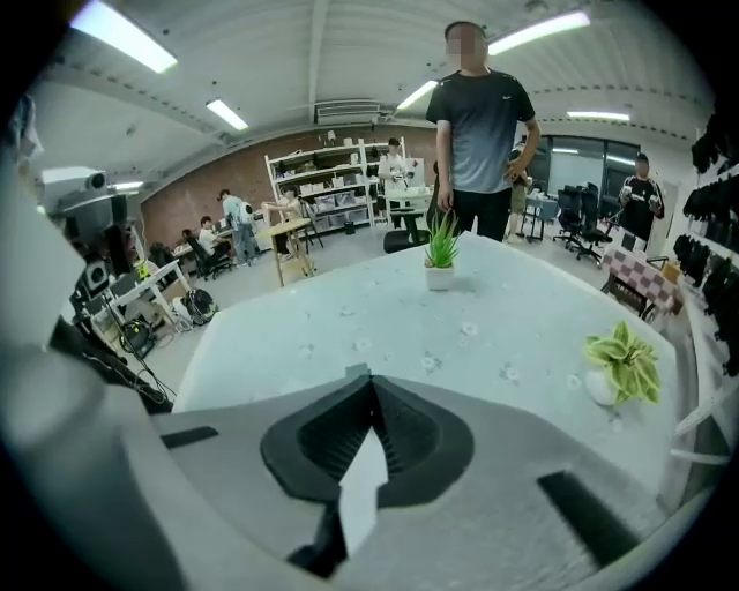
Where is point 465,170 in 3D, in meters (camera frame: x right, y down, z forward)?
(0.488, -0.608, 0.723)

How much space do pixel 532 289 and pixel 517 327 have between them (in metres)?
0.126

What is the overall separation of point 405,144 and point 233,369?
16.251ft

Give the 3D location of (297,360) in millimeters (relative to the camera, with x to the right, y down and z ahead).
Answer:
(-100, 98, 215)

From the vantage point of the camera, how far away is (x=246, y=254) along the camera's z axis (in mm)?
3114

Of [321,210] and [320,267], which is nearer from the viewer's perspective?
[320,267]

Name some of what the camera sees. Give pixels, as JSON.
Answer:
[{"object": "person", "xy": [480, 114]}]

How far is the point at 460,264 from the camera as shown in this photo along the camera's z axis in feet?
1.211

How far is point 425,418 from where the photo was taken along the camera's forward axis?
0.056 meters

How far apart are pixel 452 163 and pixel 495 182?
0.250 meters

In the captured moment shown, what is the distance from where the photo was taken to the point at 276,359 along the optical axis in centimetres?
22.0

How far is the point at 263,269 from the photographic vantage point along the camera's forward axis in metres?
2.726

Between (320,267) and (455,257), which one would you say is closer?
(455,257)

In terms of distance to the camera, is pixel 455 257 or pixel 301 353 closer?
pixel 301 353

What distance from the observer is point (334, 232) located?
398.4cm

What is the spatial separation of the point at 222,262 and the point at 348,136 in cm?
382.4

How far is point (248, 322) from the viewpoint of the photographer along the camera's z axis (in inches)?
11.66

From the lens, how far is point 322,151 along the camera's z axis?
3062 mm
